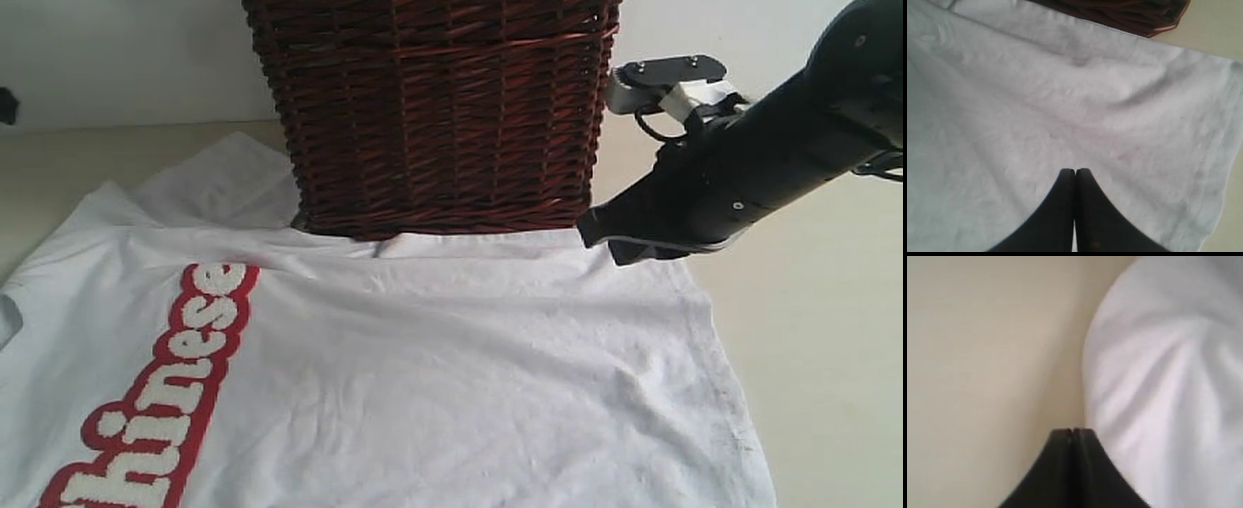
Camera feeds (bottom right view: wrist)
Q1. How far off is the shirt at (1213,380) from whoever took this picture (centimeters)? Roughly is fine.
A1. 25 cm

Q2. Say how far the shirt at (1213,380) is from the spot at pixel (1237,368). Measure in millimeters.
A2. 17 mm

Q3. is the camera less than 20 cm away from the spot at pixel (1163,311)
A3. no

